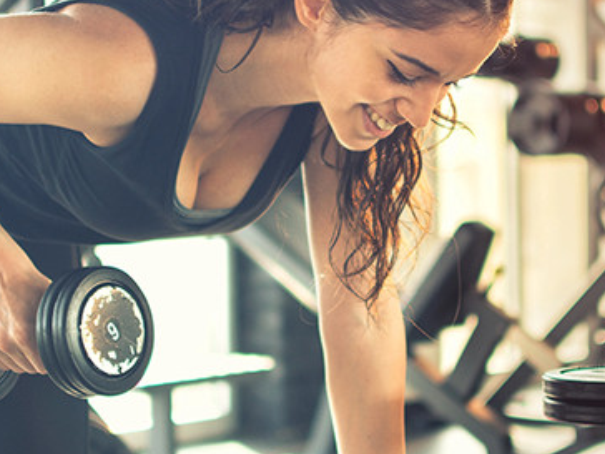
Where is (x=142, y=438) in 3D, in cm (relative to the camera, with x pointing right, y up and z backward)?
(-53, -69, -412)

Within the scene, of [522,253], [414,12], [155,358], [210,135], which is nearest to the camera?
[414,12]

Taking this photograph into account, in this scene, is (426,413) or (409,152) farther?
(426,413)

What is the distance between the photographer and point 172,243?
14.0 feet

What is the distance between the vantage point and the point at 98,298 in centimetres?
129

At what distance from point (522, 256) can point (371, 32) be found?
4612 millimetres

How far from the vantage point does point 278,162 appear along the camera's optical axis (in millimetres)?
1517

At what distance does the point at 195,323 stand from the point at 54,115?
3110 millimetres

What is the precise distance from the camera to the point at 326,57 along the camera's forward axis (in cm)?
131

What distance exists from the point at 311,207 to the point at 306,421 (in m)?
2.97

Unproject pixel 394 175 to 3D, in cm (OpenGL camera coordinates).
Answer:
(11, 6, -153)

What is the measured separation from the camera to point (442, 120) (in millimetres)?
1641

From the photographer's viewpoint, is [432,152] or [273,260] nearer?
[432,152]

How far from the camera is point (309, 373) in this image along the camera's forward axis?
4.49 metres

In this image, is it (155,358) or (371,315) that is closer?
(371,315)

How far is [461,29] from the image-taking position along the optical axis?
49.2 inches

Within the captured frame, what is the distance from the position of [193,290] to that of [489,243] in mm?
1437

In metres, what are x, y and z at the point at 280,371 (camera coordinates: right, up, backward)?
(-0.08, -0.51, -4.37)

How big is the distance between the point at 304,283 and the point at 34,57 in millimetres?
1950

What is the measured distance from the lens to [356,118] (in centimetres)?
132

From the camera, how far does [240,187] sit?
5.01 feet

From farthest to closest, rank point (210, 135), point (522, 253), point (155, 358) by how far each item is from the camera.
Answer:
point (522, 253) > point (155, 358) > point (210, 135)

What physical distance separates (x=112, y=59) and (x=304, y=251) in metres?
2.04
